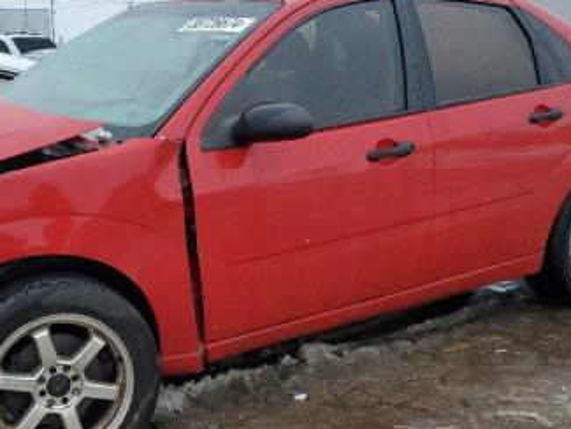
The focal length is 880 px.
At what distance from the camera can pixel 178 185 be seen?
319cm

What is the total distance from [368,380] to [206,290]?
42.0 inches

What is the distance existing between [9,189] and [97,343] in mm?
635

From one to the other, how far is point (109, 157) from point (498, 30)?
2.21 m

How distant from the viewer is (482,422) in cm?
360

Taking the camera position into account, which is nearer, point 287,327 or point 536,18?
point 287,327

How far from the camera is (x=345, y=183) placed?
3604 mm

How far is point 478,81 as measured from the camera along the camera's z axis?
165 inches

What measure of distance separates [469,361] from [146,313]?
1712mm

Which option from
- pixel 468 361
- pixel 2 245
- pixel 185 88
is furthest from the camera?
pixel 468 361

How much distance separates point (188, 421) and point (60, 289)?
90 centimetres

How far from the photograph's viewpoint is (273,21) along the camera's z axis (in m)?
3.57

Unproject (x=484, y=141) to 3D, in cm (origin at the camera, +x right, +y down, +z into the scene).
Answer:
(89, -33, 412)

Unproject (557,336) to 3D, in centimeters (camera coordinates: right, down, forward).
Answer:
(135, 61, 458)

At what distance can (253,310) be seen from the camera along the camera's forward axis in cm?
345

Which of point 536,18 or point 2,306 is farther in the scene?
point 536,18

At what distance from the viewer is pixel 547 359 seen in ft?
14.0

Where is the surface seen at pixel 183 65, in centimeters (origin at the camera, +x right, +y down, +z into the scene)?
(-41, -60, 353)

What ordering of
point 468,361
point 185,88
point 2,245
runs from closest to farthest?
point 2,245 < point 185,88 < point 468,361

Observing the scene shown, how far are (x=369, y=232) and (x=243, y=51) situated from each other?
92 centimetres

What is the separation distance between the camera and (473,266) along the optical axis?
4251 mm

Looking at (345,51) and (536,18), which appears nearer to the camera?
(345,51)

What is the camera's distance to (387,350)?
4339 mm
